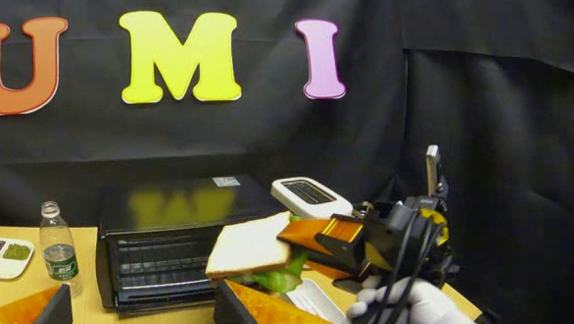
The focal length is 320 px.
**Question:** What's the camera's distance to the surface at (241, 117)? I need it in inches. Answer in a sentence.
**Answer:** The camera is 34.4 inches from the surface at (241, 117).

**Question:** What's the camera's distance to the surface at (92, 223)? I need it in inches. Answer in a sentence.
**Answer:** The camera is 27.9 inches from the surface at (92, 223).

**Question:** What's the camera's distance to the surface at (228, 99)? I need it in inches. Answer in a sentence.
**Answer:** The camera is 33.6 inches from the surface at (228, 99).

